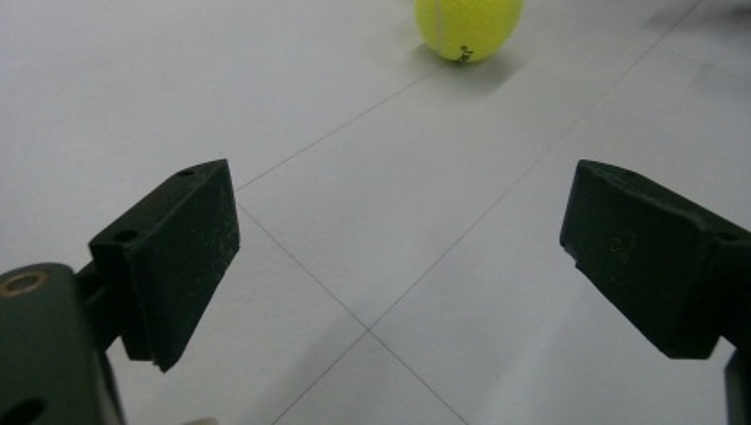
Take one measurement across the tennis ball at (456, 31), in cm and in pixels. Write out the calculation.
Real size ≈ 5.4 cm
Endpoints: (420, 31), (510, 31)
Size in pixels = 510 − 420 = 90 px
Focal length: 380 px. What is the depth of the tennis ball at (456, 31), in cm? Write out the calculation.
Distance = focal length × real size ÷ size in pixels = 380 × 5.4 ÷ 90 = 22.8 cm
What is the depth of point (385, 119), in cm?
21.4
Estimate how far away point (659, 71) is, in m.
0.262
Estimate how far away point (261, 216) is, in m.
0.166
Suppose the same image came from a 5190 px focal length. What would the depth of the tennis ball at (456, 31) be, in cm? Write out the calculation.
Distance = focal length × real size ÷ size in pixels = 5190 × 5.4 ÷ 90 = 311.4 cm
